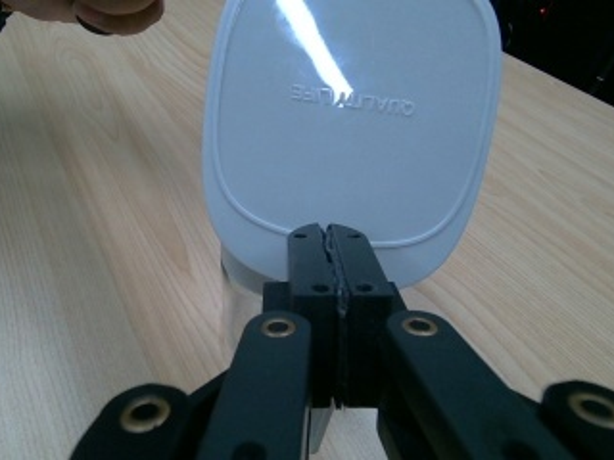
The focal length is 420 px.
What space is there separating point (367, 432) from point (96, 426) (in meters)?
0.164

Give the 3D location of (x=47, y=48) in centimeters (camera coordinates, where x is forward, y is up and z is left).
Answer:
(39.7, 17.9, 25.6)

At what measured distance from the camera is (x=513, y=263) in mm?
275

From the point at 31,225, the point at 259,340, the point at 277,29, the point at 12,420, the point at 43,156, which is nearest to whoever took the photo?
the point at 259,340

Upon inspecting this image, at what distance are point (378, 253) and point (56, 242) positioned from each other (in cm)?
20.4

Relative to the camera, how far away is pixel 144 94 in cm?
36.3

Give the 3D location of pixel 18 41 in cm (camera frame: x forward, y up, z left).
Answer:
(40.1, 18.9, 28.8)

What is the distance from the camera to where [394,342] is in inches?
2.66

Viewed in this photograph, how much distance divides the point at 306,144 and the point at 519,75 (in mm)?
461

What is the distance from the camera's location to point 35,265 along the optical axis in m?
0.228

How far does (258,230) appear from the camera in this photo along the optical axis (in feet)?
0.411

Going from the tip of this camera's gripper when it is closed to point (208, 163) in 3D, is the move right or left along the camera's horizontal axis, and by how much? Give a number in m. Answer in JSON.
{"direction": "left", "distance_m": 0.034}

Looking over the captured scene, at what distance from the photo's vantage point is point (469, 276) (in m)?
0.262

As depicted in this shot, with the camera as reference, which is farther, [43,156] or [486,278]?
[43,156]

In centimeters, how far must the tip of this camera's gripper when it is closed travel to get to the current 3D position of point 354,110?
4.5

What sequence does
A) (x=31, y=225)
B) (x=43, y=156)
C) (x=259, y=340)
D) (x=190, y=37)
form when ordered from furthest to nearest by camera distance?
(x=190, y=37) > (x=43, y=156) > (x=31, y=225) > (x=259, y=340)

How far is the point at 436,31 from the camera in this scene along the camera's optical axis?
123mm

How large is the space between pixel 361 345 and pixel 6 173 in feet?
0.974

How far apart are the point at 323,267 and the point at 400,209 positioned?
5.0 cm

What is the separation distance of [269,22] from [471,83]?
62mm

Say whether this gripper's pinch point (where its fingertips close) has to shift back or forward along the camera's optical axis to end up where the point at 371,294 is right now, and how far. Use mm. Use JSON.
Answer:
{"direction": "back", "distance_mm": 34}

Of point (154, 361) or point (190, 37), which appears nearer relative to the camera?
point (154, 361)

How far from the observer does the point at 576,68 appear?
171.6cm

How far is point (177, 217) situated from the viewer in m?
0.268

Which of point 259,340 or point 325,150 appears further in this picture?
point 325,150

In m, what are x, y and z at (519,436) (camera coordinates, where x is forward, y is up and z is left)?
(0.049, -0.024, -0.025)

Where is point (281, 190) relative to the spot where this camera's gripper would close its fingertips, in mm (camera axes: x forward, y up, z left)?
(14, 18, 12)
